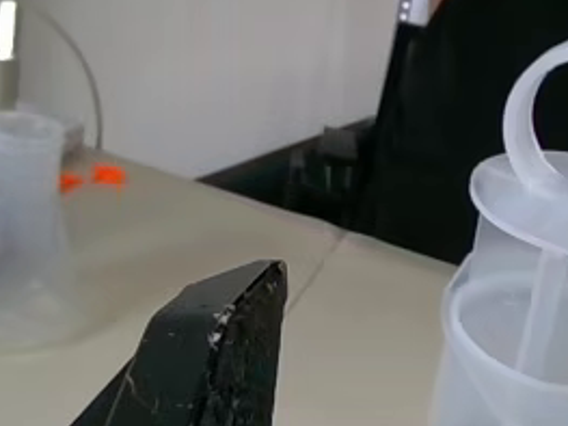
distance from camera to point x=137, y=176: 82.2 cm
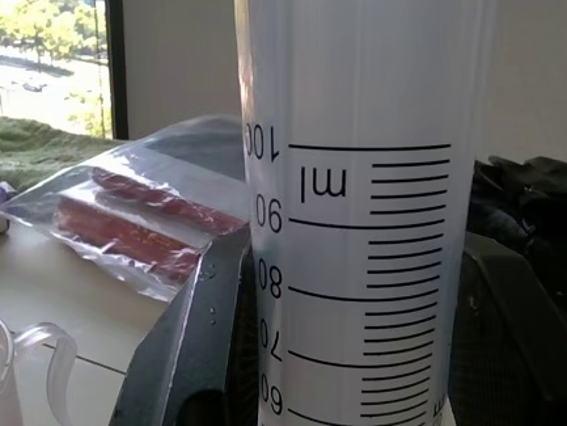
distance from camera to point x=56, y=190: 45.0 cm
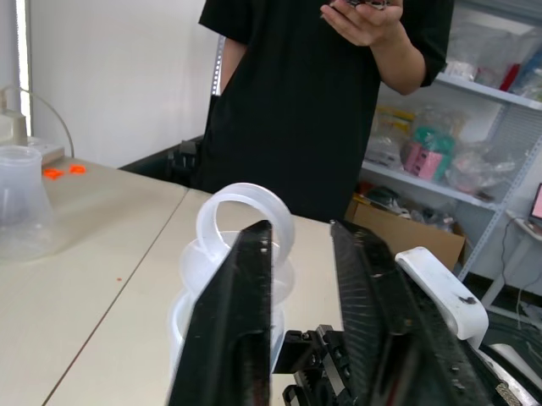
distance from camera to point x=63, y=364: 30.9 cm
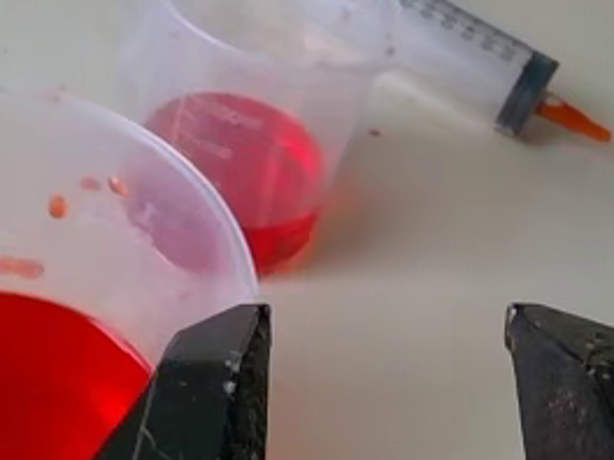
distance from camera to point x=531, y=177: 38.0 cm
